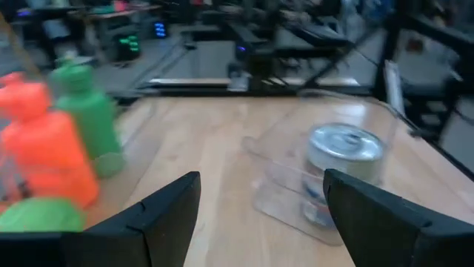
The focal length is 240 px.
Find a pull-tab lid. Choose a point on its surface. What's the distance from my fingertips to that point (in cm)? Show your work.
Where the fingertips would meet: at (261, 178), depth ≈ 11.0 cm
Pull-tab lid: at (343, 140), depth ≈ 29.0 cm
Forward = object depth - fingertip depth = 29.0 - 11.0 = 18.0 cm
Right of the fingertips ≈ 11.6 cm
Down from the fingertips ≈ -1.4 cm
Total distance = sqrt(forward^2 + right^2 + down^2) = sqrt(18.0^2 + 11.6^2 + (-1.4)^2) = 21.5 cm
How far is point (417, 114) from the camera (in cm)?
71.7
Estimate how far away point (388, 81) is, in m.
0.644
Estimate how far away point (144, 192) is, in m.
0.393
